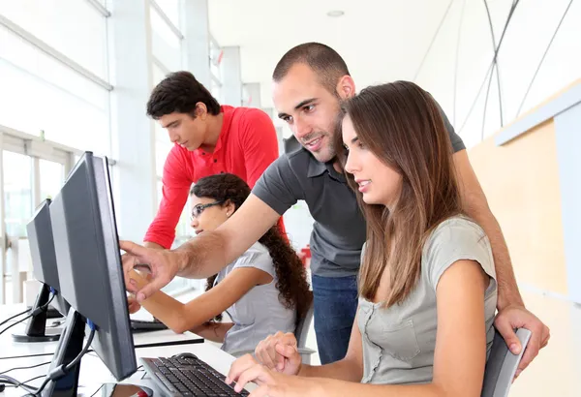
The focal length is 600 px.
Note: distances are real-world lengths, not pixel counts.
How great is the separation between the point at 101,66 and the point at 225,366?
418 centimetres

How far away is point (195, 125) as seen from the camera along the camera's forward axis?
8.20 feet

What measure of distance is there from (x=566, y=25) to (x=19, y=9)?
11.2 feet

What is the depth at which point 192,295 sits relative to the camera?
21.0 feet

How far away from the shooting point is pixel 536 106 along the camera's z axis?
15.0 feet

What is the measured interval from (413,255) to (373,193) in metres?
0.16

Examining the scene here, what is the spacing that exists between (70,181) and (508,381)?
25.2 inches

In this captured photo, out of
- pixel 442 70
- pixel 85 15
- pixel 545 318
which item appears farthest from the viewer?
pixel 442 70

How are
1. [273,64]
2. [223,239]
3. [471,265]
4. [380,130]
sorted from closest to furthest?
[471,265] → [380,130] → [223,239] → [273,64]

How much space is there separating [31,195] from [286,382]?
337cm

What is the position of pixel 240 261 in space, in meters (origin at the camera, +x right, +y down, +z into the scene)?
(-0.15, 0.19, 1.84)

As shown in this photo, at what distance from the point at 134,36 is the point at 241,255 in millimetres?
3533

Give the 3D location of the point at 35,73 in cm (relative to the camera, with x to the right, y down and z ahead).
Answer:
(-157, -77, 371)

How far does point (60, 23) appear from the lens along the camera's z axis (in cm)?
412

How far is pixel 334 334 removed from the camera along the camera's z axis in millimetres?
1979

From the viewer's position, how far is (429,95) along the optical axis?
111cm

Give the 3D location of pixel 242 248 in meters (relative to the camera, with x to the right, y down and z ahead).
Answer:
(-0.13, 0.14, 1.67)

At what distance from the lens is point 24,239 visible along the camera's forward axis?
345 centimetres

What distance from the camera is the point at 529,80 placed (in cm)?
478

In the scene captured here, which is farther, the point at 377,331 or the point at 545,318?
the point at 545,318

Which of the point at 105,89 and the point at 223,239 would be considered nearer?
the point at 223,239

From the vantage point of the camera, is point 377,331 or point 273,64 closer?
point 377,331

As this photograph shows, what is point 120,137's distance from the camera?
4.85 meters
